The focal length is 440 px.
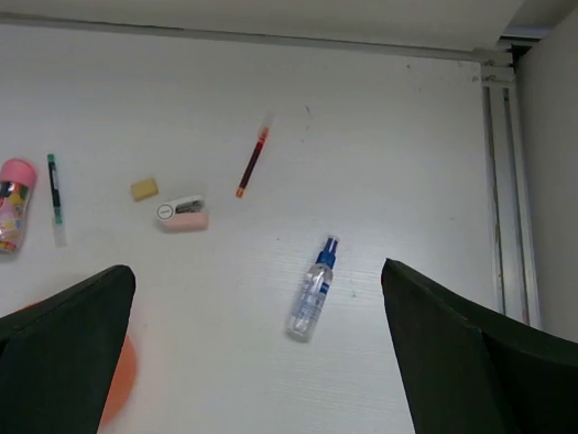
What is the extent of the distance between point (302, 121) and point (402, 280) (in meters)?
0.548

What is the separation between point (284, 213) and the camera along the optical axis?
603mm

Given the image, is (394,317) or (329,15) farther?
(329,15)

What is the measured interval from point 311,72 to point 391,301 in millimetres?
599

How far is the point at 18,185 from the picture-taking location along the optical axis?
0.571m

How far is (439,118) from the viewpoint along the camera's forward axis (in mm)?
661

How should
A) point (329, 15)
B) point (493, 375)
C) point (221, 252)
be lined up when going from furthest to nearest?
point (329, 15), point (221, 252), point (493, 375)

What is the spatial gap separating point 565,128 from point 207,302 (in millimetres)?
531

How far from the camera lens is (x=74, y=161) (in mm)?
621

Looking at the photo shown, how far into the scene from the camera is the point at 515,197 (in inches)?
24.74

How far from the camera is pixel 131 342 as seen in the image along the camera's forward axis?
539mm

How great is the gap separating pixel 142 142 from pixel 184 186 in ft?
0.322

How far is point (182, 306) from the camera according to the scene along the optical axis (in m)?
0.557

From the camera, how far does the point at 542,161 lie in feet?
2.081

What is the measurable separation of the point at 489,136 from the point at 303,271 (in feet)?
1.145

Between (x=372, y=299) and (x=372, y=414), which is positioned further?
(x=372, y=299)

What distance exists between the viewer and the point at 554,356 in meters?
0.070

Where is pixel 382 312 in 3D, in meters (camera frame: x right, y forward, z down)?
(0.119, 0.562, 0.122)

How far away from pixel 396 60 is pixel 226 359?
51.8 cm

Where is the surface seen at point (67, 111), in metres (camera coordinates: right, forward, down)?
(-0.339, 0.649, -0.161)

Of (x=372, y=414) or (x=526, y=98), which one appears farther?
(x=526, y=98)

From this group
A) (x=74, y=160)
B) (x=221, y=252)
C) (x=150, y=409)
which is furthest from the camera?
(x=74, y=160)

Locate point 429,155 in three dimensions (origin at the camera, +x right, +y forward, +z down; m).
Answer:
(0.204, 0.639, -0.089)
